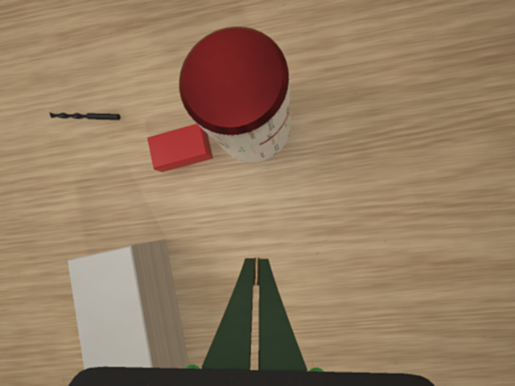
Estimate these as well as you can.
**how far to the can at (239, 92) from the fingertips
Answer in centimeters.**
10.7

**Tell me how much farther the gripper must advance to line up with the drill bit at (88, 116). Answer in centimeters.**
17.4

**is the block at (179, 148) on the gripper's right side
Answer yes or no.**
no

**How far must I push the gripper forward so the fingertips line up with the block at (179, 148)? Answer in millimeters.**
134

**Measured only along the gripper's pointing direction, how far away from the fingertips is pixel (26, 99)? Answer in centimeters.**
19.7

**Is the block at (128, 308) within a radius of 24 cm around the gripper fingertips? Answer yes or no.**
yes

